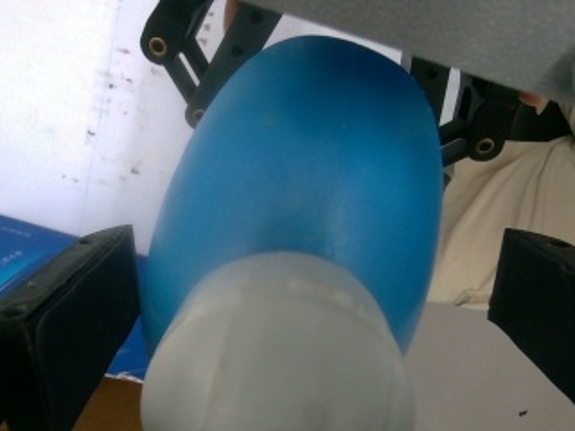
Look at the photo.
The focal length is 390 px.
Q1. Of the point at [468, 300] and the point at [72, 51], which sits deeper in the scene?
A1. The point at [468, 300], by depth.

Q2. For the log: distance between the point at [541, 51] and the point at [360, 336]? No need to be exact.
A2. About 5 cm apart.

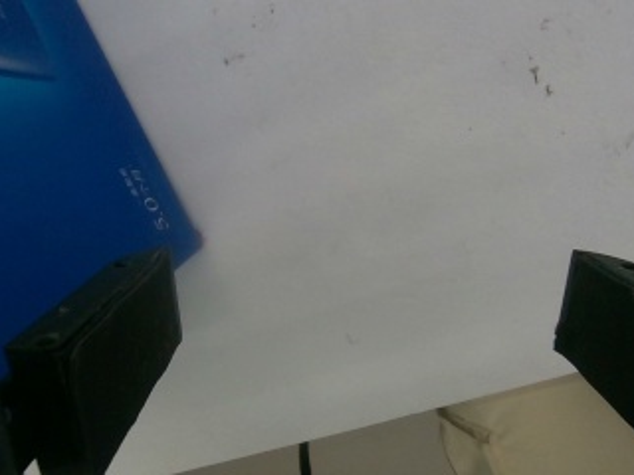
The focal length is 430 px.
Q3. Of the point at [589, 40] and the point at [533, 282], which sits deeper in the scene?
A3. The point at [533, 282], by depth.

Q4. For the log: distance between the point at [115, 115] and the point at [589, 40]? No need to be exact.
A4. About 22 cm apart.

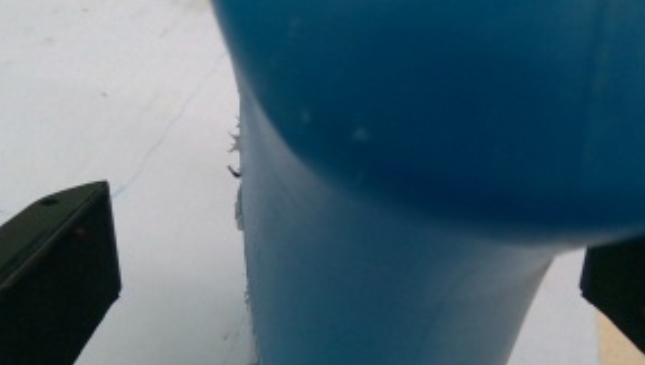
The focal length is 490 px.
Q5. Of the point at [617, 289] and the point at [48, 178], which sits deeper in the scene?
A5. The point at [48, 178], by depth.

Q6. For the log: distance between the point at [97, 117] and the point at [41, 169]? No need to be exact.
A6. About 4 cm apart.

